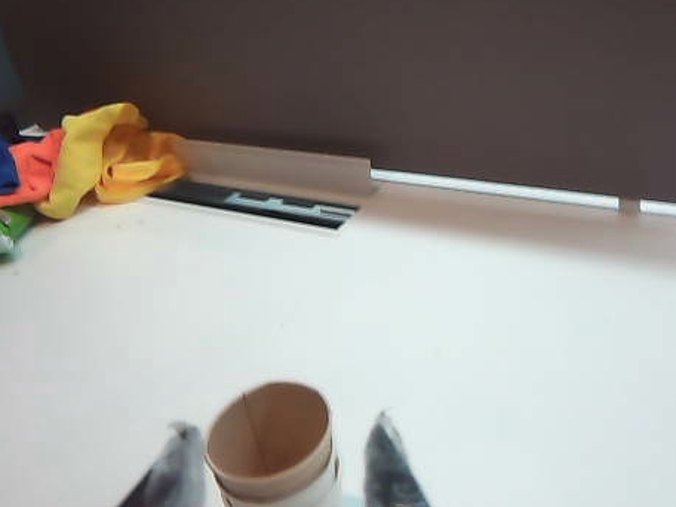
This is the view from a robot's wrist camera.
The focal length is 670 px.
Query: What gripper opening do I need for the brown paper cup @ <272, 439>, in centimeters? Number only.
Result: 7.3
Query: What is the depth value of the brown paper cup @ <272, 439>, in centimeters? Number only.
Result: 43.9
